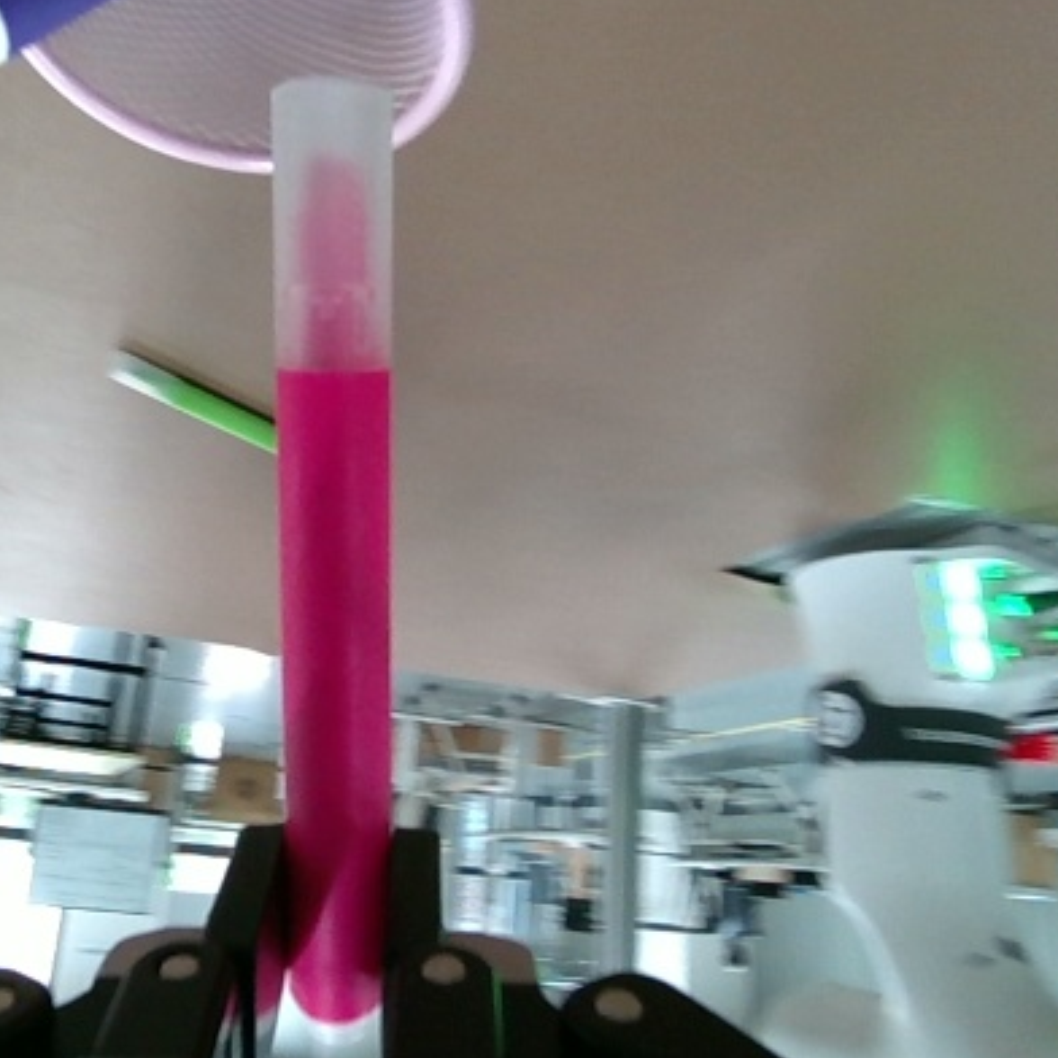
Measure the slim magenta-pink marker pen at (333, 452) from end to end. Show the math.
Actual span ~ 12.3 cm
Opposite edges: (333, 79), (333, 1024)
Span in pixels = 1024 - 79 = 945 px
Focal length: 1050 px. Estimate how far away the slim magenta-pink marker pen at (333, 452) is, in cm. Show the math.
Distance = focal length * actual span / span in pixels = 1050 * 12.3 / 945 = 13.7 cm
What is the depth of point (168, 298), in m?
0.482
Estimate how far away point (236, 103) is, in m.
0.227
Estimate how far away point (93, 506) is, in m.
0.785
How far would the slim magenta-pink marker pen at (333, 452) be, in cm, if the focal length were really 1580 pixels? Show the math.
Distance = focal length * actual span / span in pixels = 1580 * 12.3 / 945 = 20.6 cm
